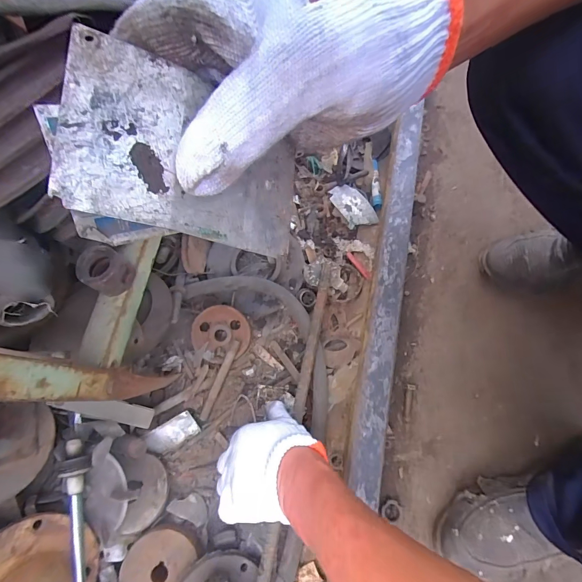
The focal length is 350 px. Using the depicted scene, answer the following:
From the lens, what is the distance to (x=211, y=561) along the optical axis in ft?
1.273

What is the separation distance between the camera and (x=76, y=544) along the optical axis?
37.1cm

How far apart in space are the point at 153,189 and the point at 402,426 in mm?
470

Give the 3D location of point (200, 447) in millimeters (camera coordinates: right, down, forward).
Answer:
(-118, 204, 463)

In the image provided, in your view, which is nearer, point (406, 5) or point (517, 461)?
point (406, 5)

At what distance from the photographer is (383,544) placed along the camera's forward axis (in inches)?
9.84

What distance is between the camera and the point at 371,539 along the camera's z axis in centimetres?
25.4

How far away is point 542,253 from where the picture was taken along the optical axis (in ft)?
1.779

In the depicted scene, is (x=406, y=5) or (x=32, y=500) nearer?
(x=406, y=5)

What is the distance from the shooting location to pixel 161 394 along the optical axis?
474 millimetres

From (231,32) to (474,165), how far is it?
2.091 feet

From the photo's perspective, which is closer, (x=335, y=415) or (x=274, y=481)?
(x=274, y=481)

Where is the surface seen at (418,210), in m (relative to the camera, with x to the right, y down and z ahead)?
(0.215, -0.137, 0.597)

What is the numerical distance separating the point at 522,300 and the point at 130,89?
0.600 metres

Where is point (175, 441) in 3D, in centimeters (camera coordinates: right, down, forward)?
(-14.9, 19.5, 45.7)

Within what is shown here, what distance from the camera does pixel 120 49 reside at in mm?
129

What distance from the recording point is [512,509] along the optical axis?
16.35 inches

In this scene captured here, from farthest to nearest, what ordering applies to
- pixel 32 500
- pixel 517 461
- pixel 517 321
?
pixel 517 321 > pixel 517 461 > pixel 32 500

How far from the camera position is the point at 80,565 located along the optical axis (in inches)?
14.42

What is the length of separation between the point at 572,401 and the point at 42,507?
2.309 feet

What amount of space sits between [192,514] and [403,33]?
19.55 inches

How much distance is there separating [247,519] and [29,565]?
20.7 cm

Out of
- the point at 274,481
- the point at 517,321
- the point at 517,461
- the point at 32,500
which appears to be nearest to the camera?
the point at 274,481
